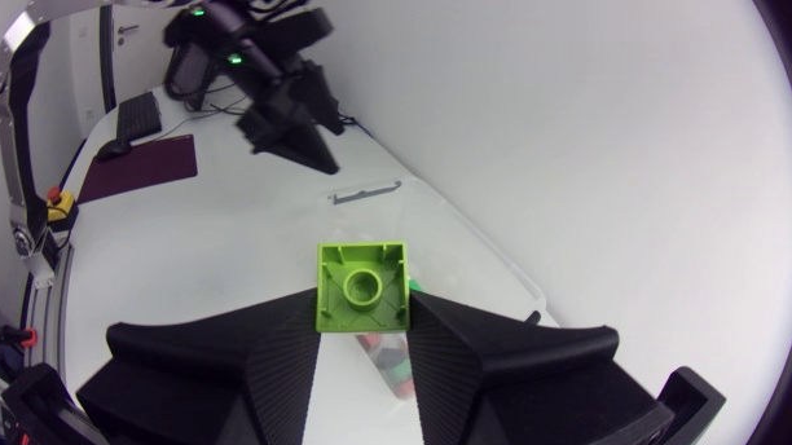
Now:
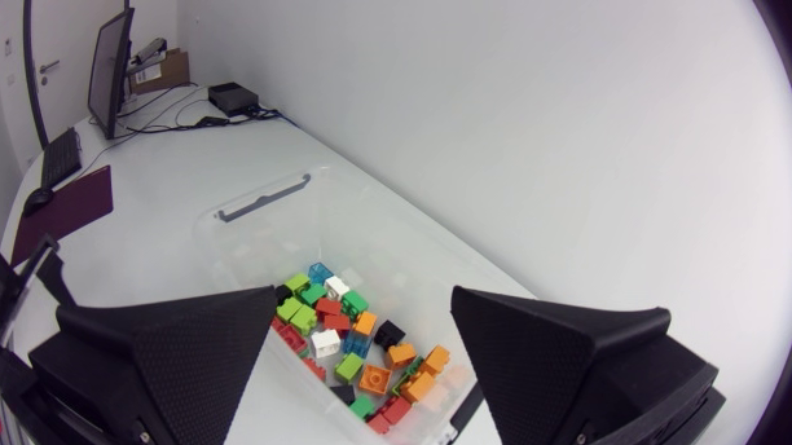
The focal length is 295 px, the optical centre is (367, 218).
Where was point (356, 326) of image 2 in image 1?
hidden
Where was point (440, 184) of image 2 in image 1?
[492, 211]
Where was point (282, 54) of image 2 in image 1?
[369, 70]
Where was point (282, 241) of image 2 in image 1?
[368, 229]
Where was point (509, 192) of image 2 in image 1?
[547, 227]
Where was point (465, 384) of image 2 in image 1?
hidden
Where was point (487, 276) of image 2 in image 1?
[522, 283]
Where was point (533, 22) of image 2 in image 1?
[590, 90]
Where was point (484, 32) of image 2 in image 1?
[549, 92]
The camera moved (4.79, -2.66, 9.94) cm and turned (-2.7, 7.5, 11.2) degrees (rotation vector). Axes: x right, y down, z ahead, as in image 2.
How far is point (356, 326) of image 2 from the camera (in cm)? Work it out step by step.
Match in image 1: hidden, so can't triangulate
Depth by eye ≈ 35.2 cm
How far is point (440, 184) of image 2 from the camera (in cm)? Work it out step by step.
Match in image 1: (492, 211)
Lens distortion: too large to triangulate
Depth by eye ≈ 56.6 cm
